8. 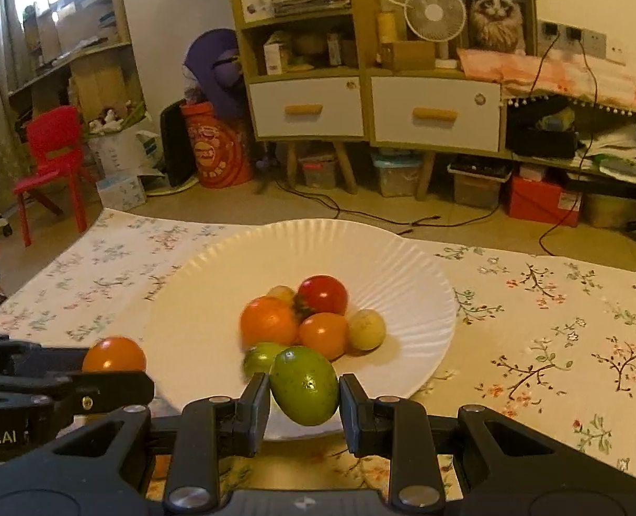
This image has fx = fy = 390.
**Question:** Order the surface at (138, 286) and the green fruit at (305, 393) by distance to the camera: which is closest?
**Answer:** the green fruit at (305, 393)

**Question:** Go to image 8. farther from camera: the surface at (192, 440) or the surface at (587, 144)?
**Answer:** the surface at (587, 144)

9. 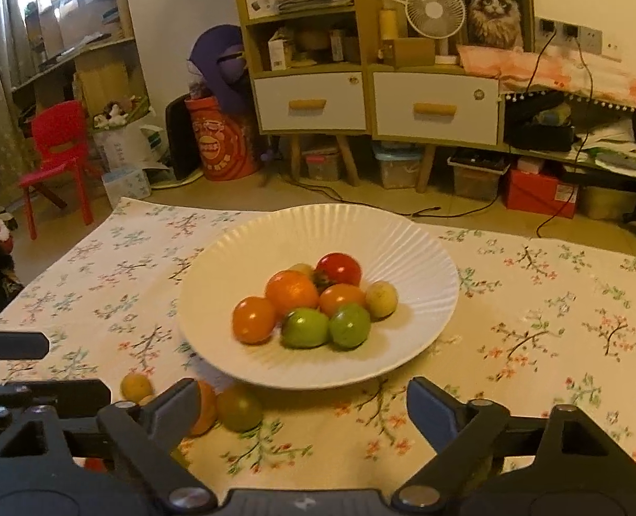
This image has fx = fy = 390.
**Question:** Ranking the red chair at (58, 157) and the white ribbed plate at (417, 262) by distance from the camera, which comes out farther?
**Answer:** the red chair

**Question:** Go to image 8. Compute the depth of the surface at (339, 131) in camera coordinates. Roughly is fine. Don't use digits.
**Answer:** one thousand one hundred fourteen millimetres

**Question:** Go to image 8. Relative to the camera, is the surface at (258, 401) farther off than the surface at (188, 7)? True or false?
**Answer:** false

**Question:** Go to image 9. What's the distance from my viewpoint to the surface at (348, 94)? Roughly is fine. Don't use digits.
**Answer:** one thousand seventy-six millimetres

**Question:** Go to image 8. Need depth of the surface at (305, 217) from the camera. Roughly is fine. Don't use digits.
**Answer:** one thousand one hundred fifty millimetres

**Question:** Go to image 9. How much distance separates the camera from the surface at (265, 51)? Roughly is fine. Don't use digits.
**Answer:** one thousand one hundred thirty-nine millimetres

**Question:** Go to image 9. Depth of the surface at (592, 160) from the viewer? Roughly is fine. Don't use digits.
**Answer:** eight hundred fifty-four millimetres

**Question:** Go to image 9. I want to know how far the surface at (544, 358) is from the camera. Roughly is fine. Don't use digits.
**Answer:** two hundred thirty-six millimetres

